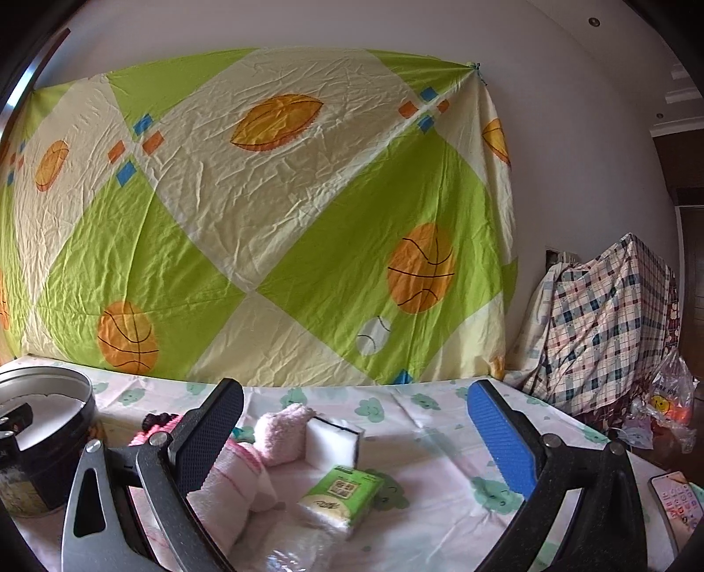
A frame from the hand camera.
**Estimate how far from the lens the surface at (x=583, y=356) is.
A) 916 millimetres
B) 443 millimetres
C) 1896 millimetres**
B

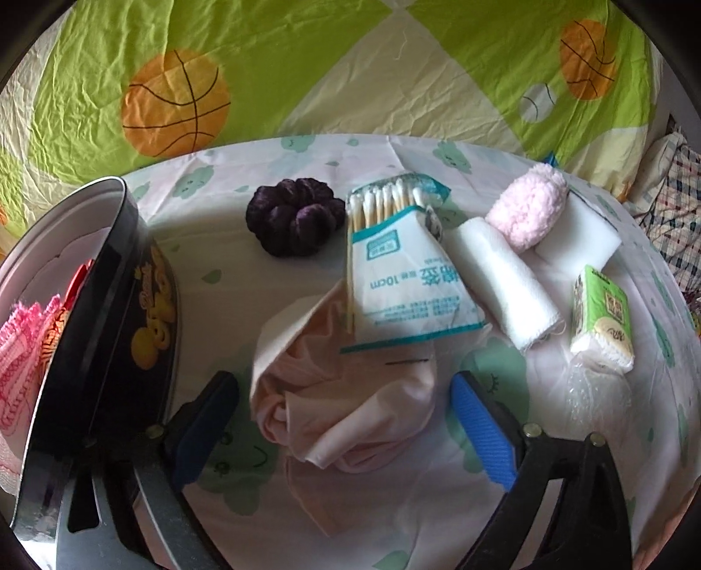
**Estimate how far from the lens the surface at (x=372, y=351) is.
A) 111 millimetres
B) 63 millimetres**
A

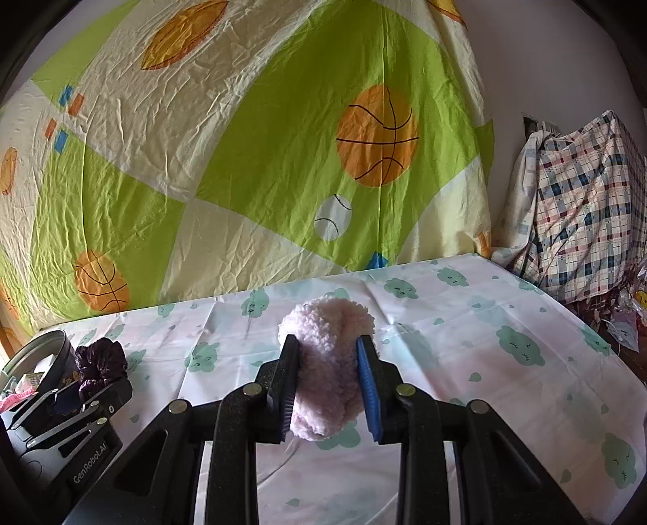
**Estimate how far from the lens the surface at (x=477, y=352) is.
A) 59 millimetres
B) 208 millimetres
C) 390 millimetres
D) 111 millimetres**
B

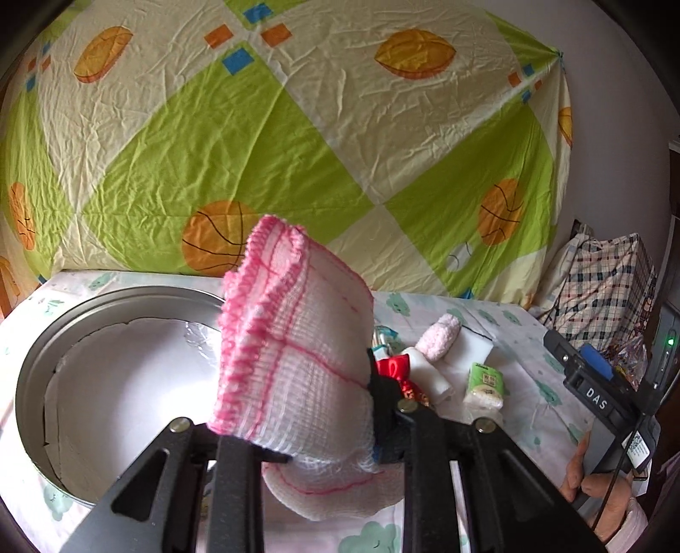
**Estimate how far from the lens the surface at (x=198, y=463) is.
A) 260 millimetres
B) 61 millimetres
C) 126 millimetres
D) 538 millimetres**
B

